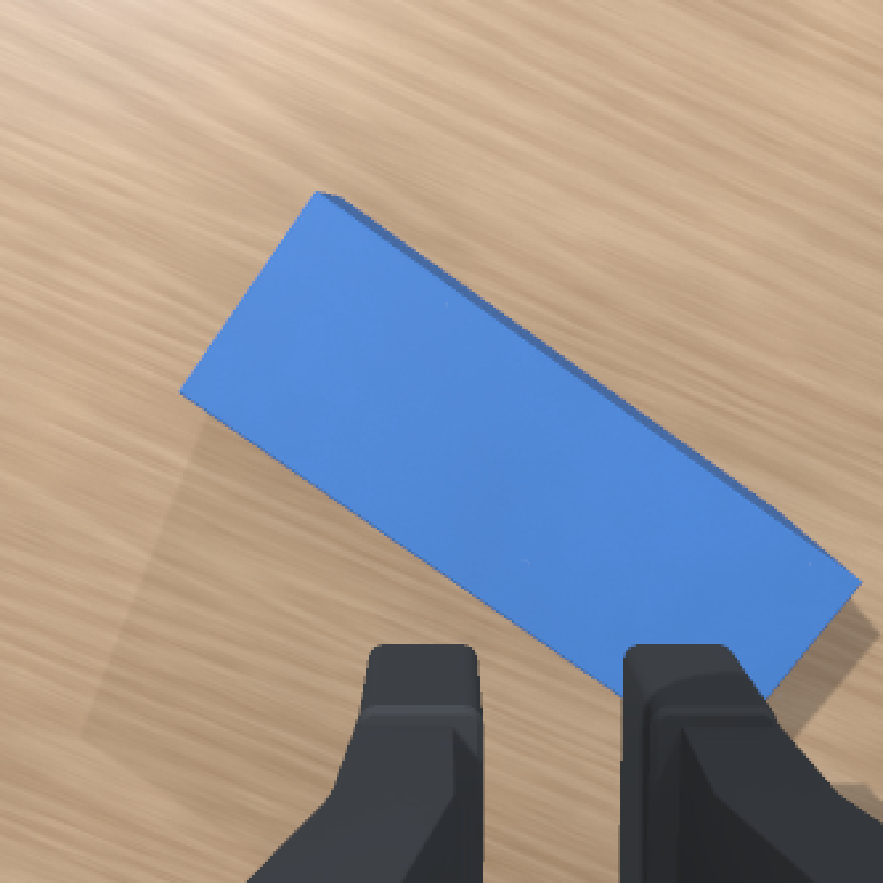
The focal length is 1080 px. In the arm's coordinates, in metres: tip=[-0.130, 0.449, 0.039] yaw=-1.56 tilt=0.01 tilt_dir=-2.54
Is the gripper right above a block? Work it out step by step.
Block: pixel (505, 460)
Spot straight below the gripper: (488, 484)
Gap right in the picture ≈ 0.003 m
Gap up in the picture ≈ 0.005 m
Picture right, in the arm's axes = (cos(yaw), sin(yaw)) = (cos(-1.56), sin(-1.56)) = (0.011, -1.000)
Picture up, in the arm's axes = (-sin(yaw), cos(yaw)) = (1.000, 0.011)
Move = gap right · picture right + gap up · picture up = 0.003 · (0.011, -1.000) + 0.005 · (1.000, 0.011) = (0.005, -0.003) m
New position = tip + move = (-0.130, 0.449) + (0.005, -0.003) = (-0.125, 0.446) m
Length of the move = √(0.005² + (-0.003)²) = 0.006 m
Lined up (within 0.02 m)? 0.006 < 0.02, so yes
